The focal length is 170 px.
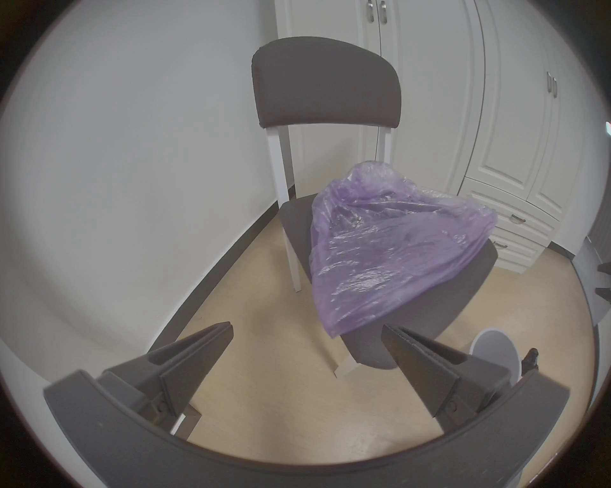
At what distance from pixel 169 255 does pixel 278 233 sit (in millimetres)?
614

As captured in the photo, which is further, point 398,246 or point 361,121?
point 361,121

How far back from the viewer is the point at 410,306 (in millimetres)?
166

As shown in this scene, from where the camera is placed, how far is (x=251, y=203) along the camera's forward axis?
0.885 meters

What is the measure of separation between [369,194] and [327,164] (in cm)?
50.6

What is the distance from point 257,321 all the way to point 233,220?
1.610 ft

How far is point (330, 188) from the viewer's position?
0.865ft

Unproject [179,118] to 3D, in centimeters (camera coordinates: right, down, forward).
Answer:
(-42.7, -43.2, 38.4)

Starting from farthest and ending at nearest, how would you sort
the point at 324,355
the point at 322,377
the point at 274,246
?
the point at 274,246, the point at 324,355, the point at 322,377

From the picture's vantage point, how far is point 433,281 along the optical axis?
0.160 meters

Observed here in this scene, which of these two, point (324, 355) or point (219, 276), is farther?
point (219, 276)

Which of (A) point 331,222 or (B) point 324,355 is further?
(B) point 324,355

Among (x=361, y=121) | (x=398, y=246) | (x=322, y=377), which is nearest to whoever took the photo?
(x=398, y=246)

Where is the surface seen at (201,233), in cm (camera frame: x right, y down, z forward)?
(-43.4, -4.9, 62.3)

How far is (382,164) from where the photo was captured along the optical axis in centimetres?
28.5

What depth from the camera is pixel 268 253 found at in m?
0.882

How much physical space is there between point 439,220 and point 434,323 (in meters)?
0.174

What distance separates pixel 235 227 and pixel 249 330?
19.91 inches

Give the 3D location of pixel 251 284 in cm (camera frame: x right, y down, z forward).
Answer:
(-24.8, 18.5, 73.6)

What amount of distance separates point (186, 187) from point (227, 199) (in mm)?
223

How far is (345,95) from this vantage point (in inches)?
10.88

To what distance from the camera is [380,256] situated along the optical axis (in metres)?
0.175

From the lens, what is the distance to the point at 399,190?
306mm
